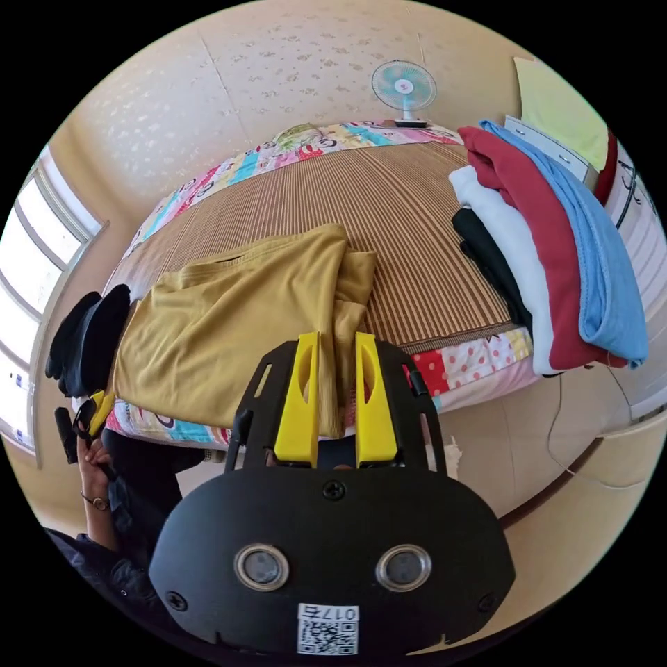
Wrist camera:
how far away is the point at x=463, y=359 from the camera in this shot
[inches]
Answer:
7.3 in
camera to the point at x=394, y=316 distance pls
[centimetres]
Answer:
21.8 cm
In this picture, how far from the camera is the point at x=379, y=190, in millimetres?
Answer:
338 mm
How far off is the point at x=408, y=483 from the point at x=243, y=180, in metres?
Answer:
0.890 m
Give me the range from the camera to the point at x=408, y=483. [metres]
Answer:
0.045 m
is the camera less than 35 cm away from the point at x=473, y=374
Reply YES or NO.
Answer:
YES
